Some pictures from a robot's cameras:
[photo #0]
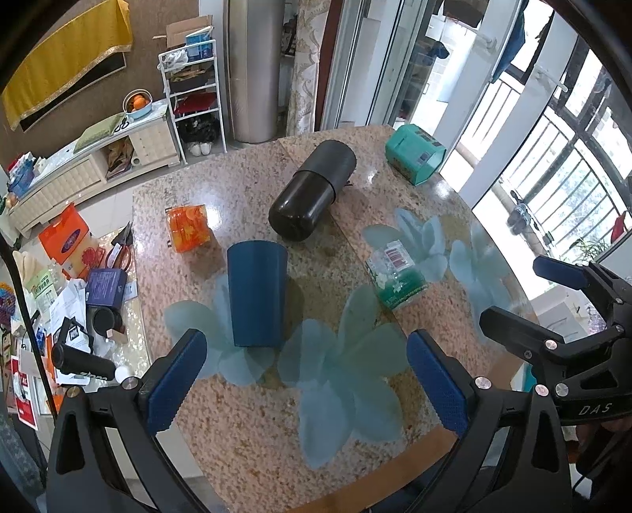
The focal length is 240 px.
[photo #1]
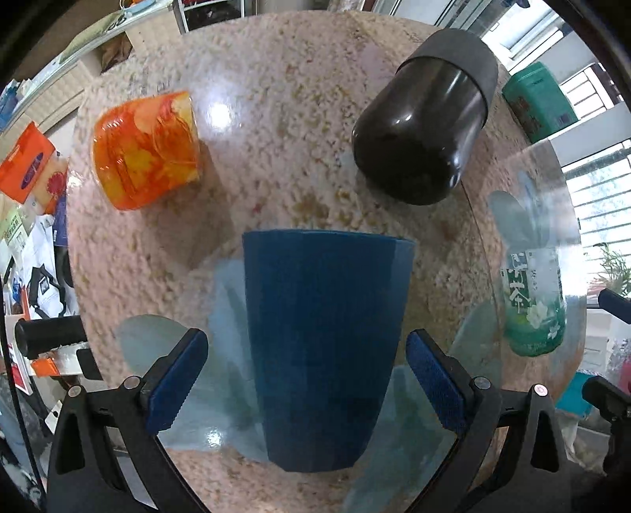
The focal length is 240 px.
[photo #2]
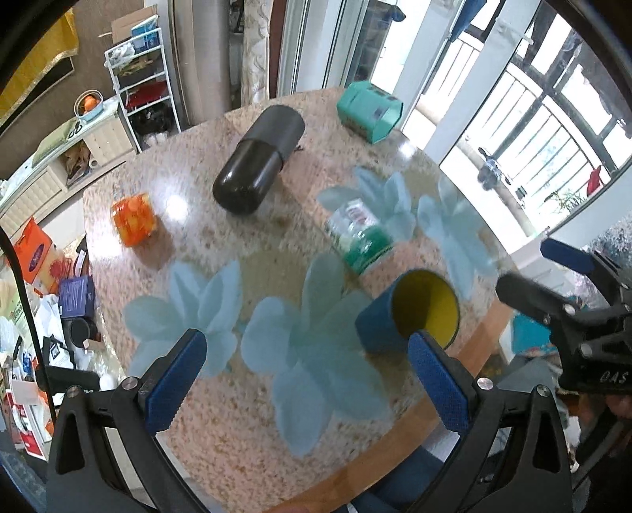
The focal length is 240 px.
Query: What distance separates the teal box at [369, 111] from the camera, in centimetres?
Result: 35.8
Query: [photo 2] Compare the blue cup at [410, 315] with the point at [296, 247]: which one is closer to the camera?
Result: blue cup at [410, 315]
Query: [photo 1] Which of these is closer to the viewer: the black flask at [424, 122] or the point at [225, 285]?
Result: black flask at [424, 122]
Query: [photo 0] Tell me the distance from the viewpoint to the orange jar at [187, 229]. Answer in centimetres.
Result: 28.8
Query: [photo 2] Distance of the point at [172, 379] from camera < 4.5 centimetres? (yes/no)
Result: No.
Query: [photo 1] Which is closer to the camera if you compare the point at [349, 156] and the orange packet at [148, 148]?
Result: orange packet at [148, 148]
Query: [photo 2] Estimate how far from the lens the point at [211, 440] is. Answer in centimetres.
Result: 20.5
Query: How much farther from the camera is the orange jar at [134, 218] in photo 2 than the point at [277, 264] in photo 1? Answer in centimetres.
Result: 15.9
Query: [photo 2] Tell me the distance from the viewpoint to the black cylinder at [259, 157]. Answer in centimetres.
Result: 28.1
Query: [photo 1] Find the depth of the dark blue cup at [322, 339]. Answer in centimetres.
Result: 7.7
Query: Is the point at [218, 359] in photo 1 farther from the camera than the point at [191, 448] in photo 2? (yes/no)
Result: No.
